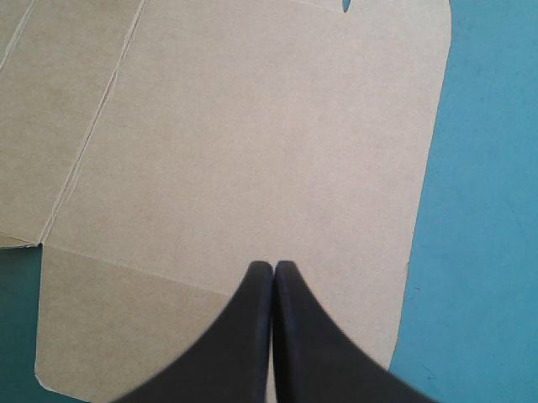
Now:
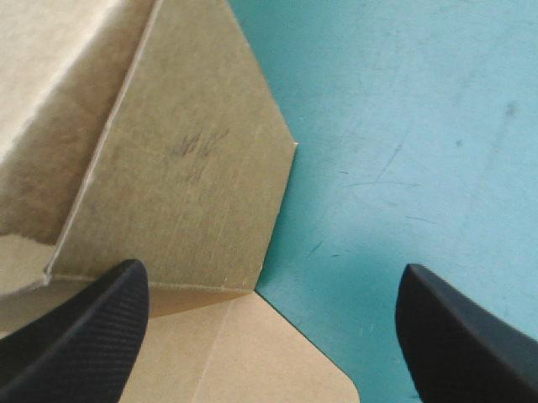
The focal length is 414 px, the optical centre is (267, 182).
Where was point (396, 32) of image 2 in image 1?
out of view
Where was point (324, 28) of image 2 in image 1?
out of view
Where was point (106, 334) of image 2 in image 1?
on the gripper
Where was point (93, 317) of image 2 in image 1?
on the gripper
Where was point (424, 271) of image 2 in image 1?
on the gripper
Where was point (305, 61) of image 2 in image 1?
out of view
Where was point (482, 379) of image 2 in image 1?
on the gripper
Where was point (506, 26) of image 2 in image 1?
out of view
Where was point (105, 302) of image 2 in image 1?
on the gripper
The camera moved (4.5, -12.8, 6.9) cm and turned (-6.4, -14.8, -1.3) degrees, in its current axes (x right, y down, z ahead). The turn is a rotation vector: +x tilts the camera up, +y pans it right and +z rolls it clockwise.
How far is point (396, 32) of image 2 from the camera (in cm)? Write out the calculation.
Same point in image 1: out of view, so can't triangulate
Estimated depth: about 28.5 cm
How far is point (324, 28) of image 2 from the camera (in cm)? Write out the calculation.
Same point in image 1: out of view, so can't triangulate
Estimated depth: about 29.6 cm
